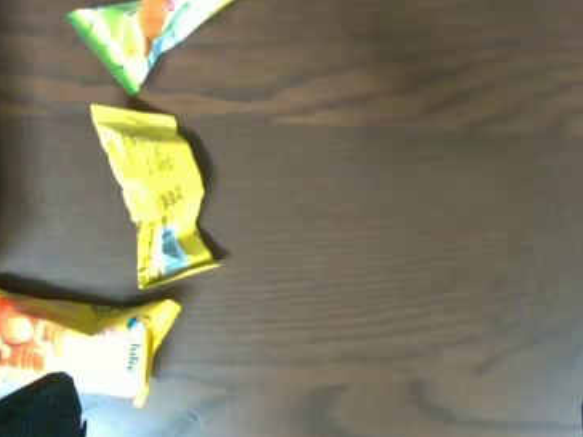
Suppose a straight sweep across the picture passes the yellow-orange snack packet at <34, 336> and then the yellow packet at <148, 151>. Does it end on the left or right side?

right

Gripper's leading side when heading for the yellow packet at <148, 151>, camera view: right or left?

left

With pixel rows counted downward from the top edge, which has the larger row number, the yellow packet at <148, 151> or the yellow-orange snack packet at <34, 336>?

the yellow-orange snack packet

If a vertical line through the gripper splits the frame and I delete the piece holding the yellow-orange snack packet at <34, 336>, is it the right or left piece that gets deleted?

left

